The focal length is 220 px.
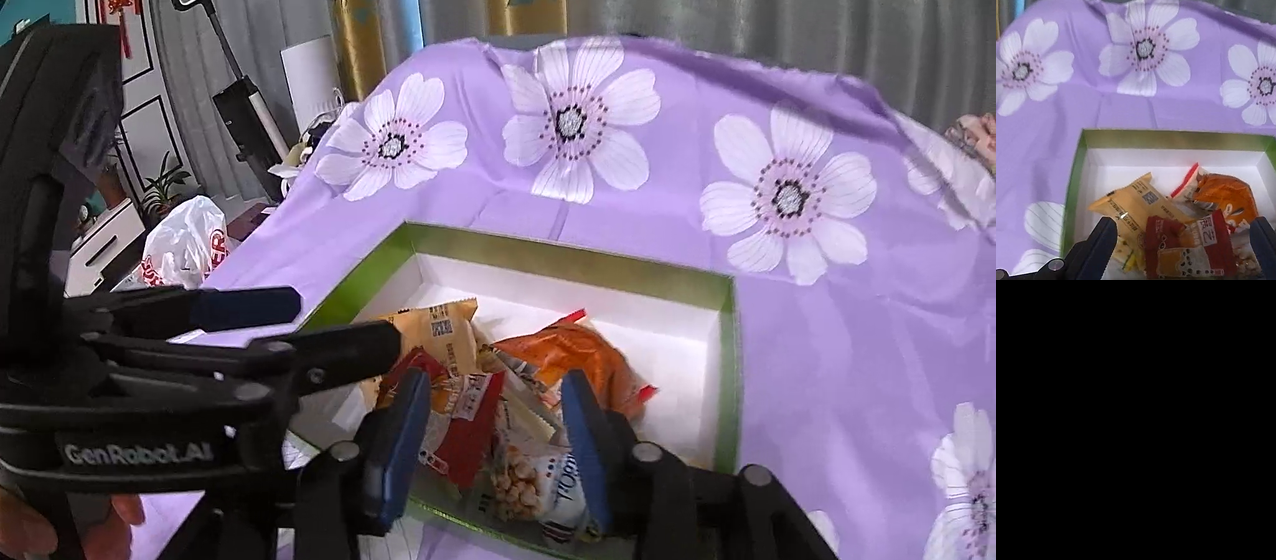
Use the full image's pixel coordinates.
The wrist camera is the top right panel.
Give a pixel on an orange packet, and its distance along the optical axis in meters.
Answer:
(1226, 196), 0.220 meters

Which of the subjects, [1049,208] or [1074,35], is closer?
[1049,208]

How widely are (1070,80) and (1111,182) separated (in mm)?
294

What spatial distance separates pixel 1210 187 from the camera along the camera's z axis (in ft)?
0.736

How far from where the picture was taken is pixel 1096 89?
48.4 centimetres

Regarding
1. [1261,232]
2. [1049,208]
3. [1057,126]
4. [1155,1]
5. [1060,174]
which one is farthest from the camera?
[1155,1]

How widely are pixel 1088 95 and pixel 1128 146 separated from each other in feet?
0.686

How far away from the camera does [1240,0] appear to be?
734 millimetres

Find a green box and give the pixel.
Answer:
(1071, 188)

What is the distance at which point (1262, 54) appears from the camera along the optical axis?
43.7 centimetres

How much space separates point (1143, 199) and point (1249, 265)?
126mm

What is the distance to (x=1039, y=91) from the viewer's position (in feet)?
1.471

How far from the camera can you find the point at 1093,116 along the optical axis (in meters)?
0.397

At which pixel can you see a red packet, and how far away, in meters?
[1187, 250], 0.173 meters

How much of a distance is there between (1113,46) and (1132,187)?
0.321 m

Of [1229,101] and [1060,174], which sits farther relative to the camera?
[1229,101]

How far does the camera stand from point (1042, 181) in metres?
0.283

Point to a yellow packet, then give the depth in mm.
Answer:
[1132,203], 218 mm

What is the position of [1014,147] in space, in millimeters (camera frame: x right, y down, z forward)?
(-200, 7, 325)

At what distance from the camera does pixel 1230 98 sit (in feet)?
1.530

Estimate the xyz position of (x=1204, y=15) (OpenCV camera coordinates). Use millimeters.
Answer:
(135, -282, 423)
